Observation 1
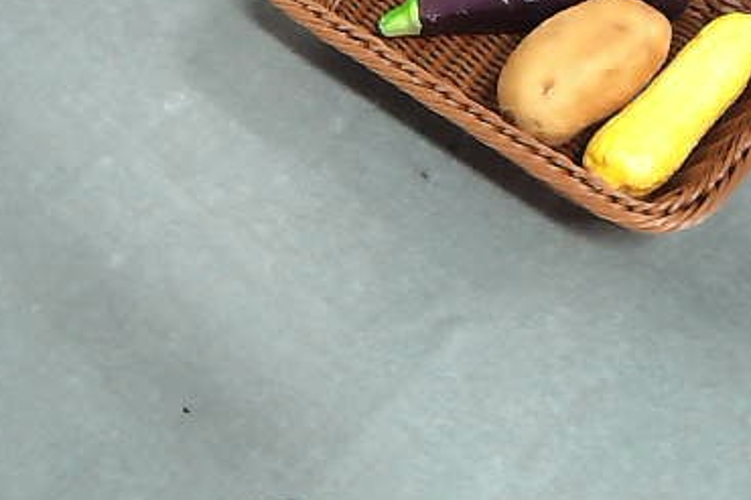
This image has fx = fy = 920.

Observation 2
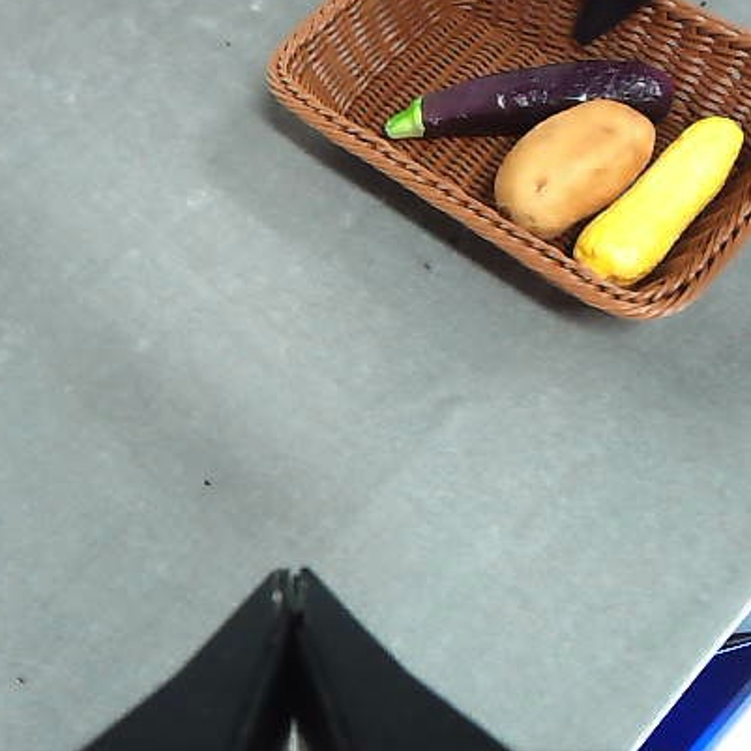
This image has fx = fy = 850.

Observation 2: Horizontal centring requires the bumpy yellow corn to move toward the left.
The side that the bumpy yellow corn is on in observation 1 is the right.
